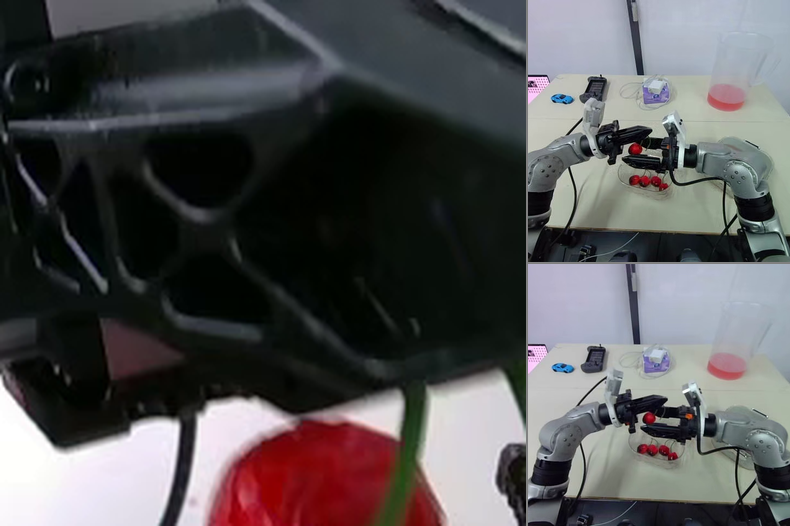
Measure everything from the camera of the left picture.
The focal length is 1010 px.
measured distance the point at (9, 473) to the point at (257, 486) (millimetres): 361
the point at (32, 303) vs the point at (506, 360) nearer: point at (506, 360)
depth to the point at (106, 203) (millimetres): 82
